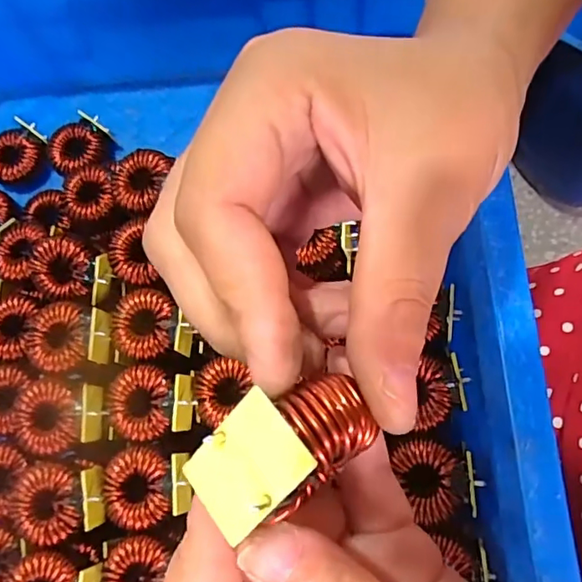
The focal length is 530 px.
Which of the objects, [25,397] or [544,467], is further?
[25,397]

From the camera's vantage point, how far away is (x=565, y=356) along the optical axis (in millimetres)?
395

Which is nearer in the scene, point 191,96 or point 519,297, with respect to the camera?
point 519,297

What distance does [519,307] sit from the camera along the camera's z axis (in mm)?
213

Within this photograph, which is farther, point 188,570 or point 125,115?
point 125,115

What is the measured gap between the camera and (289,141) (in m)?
0.122

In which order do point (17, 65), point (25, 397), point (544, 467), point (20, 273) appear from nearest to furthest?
point (544, 467)
point (25, 397)
point (20, 273)
point (17, 65)

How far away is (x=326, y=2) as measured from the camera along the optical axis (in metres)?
0.308

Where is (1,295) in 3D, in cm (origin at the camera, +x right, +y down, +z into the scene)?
(-16.8, 0.3, 30.9)

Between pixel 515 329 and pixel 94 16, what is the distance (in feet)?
0.942

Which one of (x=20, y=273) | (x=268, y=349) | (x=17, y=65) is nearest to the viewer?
(x=268, y=349)

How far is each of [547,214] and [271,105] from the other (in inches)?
41.25

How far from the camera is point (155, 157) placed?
0.288 metres

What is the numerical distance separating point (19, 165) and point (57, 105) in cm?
5.6

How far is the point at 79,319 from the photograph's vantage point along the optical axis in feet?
0.874

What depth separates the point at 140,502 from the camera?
9.57 inches

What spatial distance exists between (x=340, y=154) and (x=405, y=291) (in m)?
0.037

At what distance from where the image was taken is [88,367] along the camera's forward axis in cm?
26.0

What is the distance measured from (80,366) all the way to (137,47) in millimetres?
206

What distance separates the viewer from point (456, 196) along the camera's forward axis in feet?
0.413

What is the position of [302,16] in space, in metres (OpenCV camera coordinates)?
(0.007, -0.164, 0.318)

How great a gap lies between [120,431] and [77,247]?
9.7 cm

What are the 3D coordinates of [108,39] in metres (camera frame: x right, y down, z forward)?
(-0.113, -0.155, 0.330)
